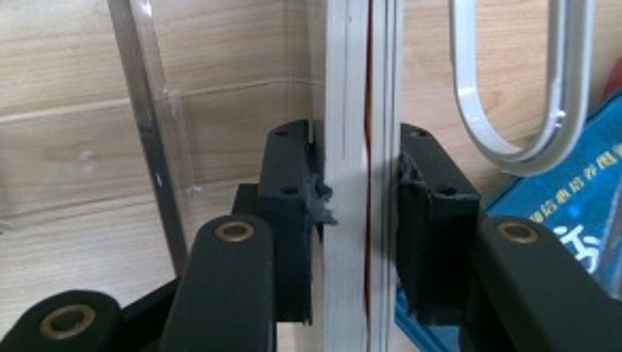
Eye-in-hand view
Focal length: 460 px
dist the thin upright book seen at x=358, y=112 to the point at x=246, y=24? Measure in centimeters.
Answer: 12.4 centimeters or so.
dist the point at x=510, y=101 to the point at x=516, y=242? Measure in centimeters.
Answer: 18.8 centimeters or so.
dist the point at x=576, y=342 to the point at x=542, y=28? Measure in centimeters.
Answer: 22.1 centimeters or so.
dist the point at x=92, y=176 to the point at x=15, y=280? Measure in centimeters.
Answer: 5.9 centimeters or so.
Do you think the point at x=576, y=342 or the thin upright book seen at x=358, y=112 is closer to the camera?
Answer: Going with the point at x=576, y=342.
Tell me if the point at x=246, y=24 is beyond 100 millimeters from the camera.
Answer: Yes.
